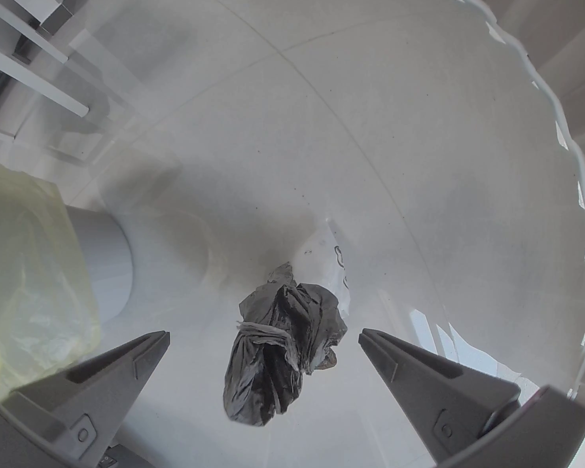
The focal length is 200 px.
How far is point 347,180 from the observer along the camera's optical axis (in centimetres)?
26.1

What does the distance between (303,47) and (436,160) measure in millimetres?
274

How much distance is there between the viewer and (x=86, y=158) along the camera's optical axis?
10.03 inches

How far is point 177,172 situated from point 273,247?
0.575 feet

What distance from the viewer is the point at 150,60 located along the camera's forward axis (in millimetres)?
263

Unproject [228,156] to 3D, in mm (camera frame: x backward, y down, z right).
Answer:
(-260, -107, -86)

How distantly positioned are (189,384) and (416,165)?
0.46 m

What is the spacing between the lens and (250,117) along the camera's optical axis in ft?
0.86

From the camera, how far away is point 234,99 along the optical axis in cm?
26.3

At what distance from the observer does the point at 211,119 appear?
0.26 m

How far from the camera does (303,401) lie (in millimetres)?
246

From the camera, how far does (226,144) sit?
260 mm

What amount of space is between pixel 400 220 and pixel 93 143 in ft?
1.75

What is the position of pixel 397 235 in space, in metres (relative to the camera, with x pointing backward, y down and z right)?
(-0.259, 0.003, 0.139)

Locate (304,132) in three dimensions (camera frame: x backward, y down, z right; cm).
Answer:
(-26.3, -13.7, 1.9)

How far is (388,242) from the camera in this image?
0.26 metres

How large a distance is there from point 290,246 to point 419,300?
0.19 metres

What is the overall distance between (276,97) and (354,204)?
188mm
